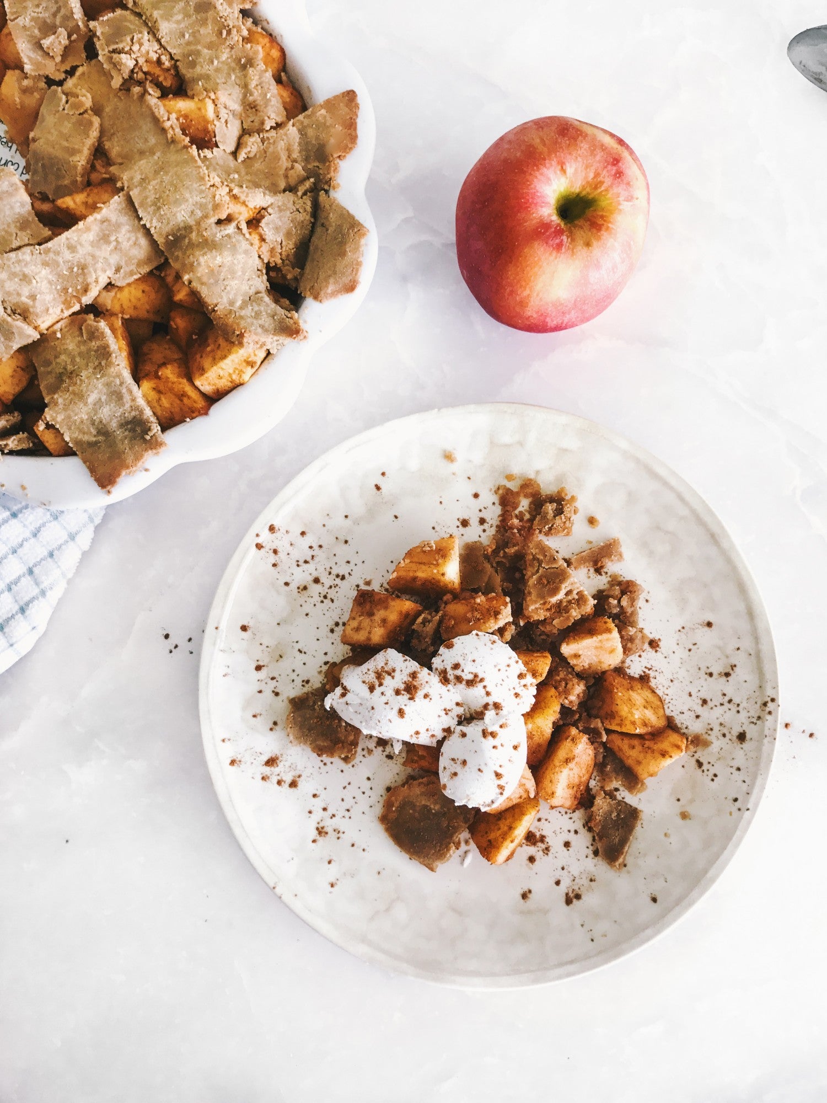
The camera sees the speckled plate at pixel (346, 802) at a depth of 0.42 m.
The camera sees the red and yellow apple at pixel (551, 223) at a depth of 0.38 m.
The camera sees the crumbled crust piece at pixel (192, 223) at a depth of 0.33 m.
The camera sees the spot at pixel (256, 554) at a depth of 0.41 m.
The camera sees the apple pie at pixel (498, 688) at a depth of 0.40 m.
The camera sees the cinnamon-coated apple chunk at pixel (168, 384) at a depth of 0.34 m.
